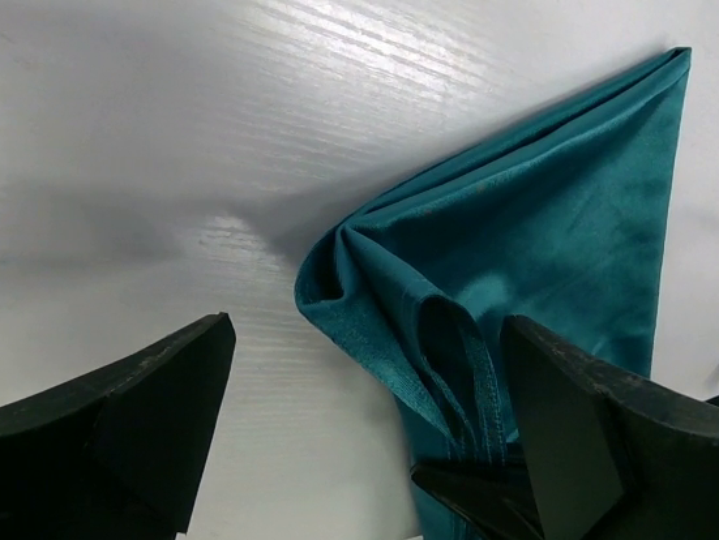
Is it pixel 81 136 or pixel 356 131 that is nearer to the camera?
pixel 81 136

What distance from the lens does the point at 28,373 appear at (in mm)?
167

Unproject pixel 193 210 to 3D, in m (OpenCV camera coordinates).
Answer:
(-0.054, -0.019, 0.168)

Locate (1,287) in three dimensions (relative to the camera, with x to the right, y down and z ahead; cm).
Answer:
(-10.4, 0.5, 15.3)

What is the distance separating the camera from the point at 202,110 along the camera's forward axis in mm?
157

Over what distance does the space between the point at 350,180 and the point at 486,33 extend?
7.5 centimetres

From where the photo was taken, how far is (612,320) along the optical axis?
29.6cm

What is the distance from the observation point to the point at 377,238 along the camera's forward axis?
187 millimetres

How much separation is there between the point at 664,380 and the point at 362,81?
1.146 ft

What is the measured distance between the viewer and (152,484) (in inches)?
4.01

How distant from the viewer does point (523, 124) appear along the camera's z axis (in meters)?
0.21

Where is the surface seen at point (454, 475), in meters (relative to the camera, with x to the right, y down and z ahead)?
(0.037, 0.080, 0.198)

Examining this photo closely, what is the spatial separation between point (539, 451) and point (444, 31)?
5.64 inches

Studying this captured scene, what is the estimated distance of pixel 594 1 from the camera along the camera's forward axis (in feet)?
0.67

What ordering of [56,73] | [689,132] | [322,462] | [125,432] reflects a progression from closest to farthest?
[125,432] → [56,73] → [322,462] → [689,132]

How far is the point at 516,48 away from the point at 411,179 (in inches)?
2.61

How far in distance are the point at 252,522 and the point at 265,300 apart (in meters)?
0.12

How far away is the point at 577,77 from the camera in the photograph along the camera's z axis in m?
0.22

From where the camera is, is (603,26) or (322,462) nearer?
(603,26)

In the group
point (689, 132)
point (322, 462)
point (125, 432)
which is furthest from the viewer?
point (689, 132)

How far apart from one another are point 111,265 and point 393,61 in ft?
0.38

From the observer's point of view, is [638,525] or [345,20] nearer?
[638,525]

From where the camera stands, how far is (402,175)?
0.20 meters
